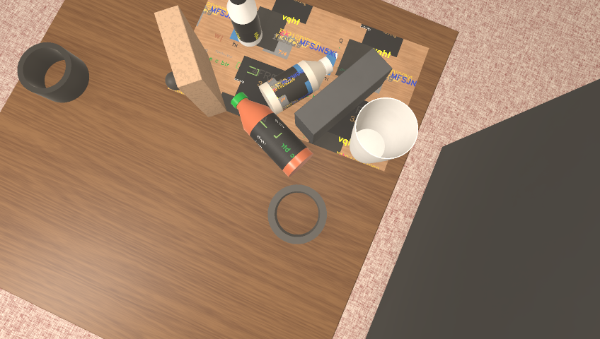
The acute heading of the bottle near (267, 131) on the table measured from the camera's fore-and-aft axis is 41°.
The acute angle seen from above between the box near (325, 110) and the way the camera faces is 52°.
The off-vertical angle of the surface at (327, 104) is 90°.
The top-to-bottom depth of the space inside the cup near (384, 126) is 13 centimeters.
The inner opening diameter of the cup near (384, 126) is 9 centimeters.
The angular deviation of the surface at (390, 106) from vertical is 4°.
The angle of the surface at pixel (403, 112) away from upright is 4°.
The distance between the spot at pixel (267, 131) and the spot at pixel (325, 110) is 10 centimeters.
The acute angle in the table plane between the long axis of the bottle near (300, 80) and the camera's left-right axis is 32°.
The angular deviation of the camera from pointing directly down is 7°.
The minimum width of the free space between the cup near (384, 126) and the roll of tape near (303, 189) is 9 centimeters.
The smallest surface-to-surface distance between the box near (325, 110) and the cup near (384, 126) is 3 centimeters.
